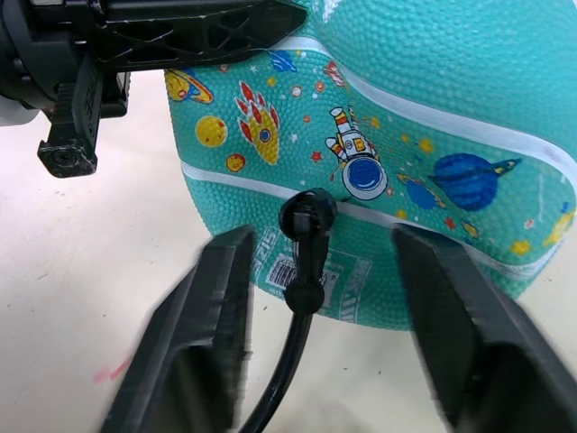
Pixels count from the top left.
Which lies at a shorter distance from the camera: the spot at pixel column 179, row 328 or the spot at pixel column 302, row 222? Answer in a sentence.
Checking the spot at pixel column 179, row 328 against the spot at pixel column 302, row 222, the one with less depth is the spot at pixel column 179, row 328.
I want to know how far the hose at column 303, row 262 is from the camera. Report lengths in centimetres. Answer in a sentence.
Along the camera's viewing axis, the hose at column 303, row 262 is 11 centimeters out.
Camera distance of the spot at pixel column 162, row 25? Report lengths in centimetres. Answer in a sentence.
From the lens, the spot at pixel column 162, row 25 is about 12 centimeters away.
From the camera's point of view, is the spot at pixel column 231, row 26 more than 17 centimeters away?
No
Checking: how far is the hose at column 303, row 262 from the spot at pixel column 231, row 26? Report lengths in centimetres. Answer in a sentence.
As the crow flies, the hose at column 303, row 262 to the spot at pixel column 231, row 26 is 9 centimeters.
Length of the straight line joining the spot at pixel column 302, row 222 and the spot at pixel column 153, row 22? Report lengths in centimetres. Answer in a sentence.
The vector from the spot at pixel column 302, row 222 to the spot at pixel column 153, row 22 has a length of 8 centimeters.
At what distance from the camera does the spot at pixel column 339, row 311 appear? Report lengths in centimetres. Answer in a sentence.
The image puts the spot at pixel column 339, row 311 at a depth of 14 centimeters.
The spot at pixel column 480, row 84 — depth? Report lengths in centimetres. Answer in a sentence.
The range from the camera to the spot at pixel column 480, row 84 is 8 centimeters.
